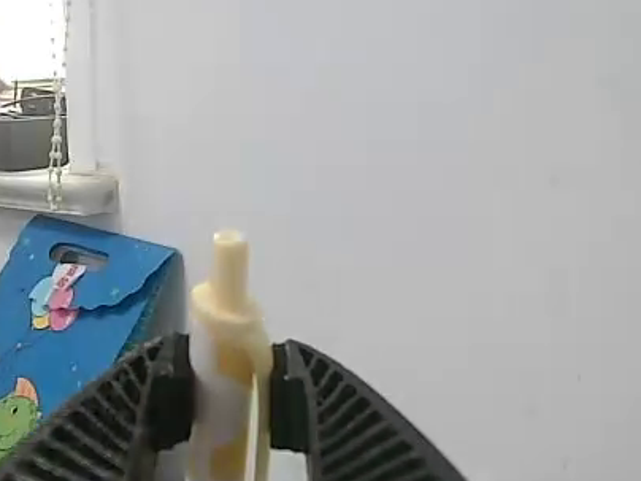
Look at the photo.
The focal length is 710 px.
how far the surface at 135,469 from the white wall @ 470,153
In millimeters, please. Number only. 371
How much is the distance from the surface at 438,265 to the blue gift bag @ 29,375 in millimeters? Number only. 337
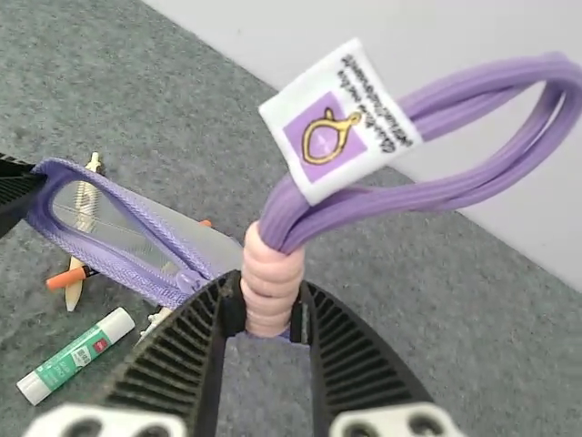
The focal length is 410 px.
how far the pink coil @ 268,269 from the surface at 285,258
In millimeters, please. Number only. 5
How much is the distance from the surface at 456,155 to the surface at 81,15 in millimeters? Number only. 460
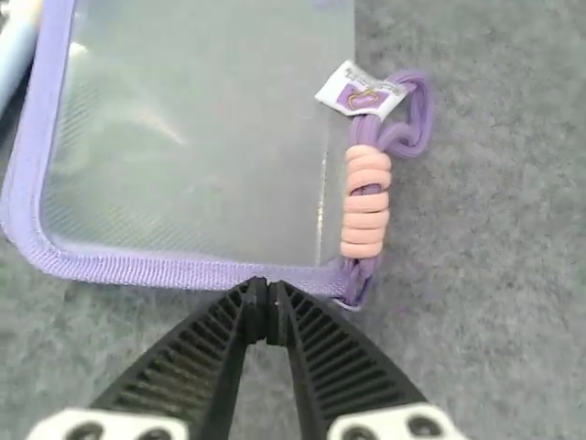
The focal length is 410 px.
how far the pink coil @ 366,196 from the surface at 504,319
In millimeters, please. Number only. 111
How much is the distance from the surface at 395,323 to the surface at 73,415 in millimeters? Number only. 148
